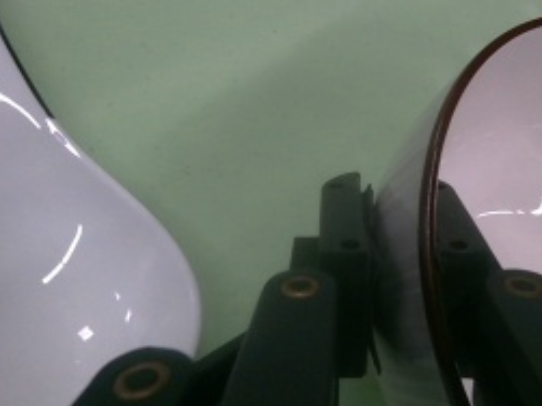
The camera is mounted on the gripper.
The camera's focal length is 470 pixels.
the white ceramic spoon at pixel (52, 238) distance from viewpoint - 11.7 centimetres
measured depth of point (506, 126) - 12.6 centimetres
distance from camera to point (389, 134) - 15.2 centimetres
